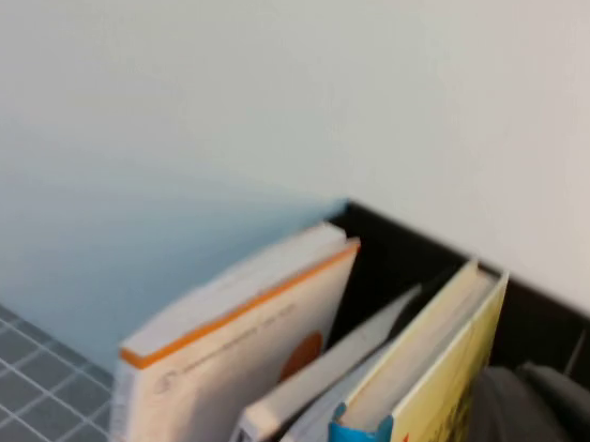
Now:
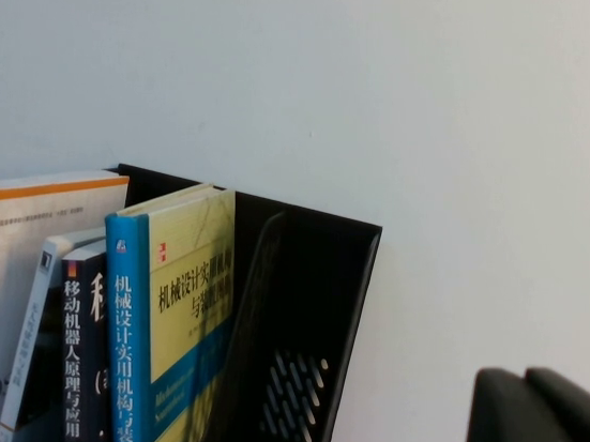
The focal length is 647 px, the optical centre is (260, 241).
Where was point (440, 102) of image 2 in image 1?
out of view
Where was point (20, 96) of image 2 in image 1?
[239, 98]
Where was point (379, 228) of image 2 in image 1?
out of view
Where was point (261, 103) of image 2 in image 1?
[573, 161]
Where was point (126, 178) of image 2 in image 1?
[356, 243]
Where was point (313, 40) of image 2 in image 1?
out of view
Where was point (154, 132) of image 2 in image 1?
[401, 172]
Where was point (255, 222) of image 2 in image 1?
[527, 327]
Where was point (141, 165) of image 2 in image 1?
[380, 207]
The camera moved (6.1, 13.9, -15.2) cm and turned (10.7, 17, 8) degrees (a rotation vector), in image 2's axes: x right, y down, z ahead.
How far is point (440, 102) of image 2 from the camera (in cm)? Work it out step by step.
In image 1: out of view, so can't triangulate
Estimated depth ≈ 55.8 cm
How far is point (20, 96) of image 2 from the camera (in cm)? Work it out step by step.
In image 1: (239, 98)
Lens distortion: small
Without the rotation = (239, 98) rotated by (-10.7, -17, -8) degrees = (30, 235)
Parallax in y = 235 − 96 = 139 px
Pixels from centre = 235 − 241 = -6 px
Depth = (focal length × move down − pixels from centre × move ahead) / parallax = (647 × 13.9 − (-6) × (-15.2)) / 139 = (8993.3 − 91.2) / 139 = 8902.1 / 139 = 64.0 cm
